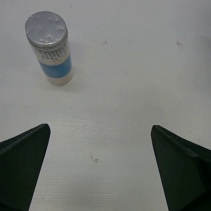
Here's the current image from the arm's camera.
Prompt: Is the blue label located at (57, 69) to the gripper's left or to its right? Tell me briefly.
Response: Left, I think.

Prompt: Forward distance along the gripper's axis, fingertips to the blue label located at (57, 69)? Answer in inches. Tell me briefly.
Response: Something like 6.4 inches.

